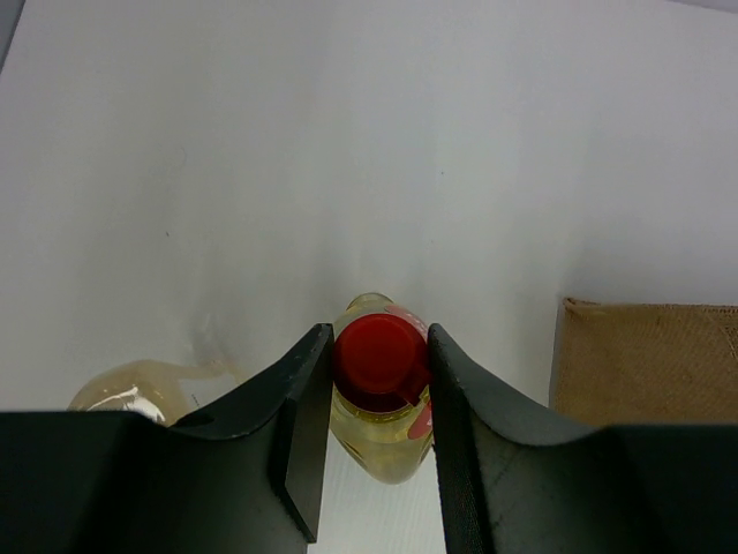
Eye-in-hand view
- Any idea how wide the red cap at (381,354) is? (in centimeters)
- 2.7 cm
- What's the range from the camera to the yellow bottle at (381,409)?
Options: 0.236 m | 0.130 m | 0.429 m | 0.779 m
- 0.130 m
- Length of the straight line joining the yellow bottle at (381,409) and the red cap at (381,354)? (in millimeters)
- 17 mm
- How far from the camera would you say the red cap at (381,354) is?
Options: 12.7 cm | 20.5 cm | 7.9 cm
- 12.7 cm
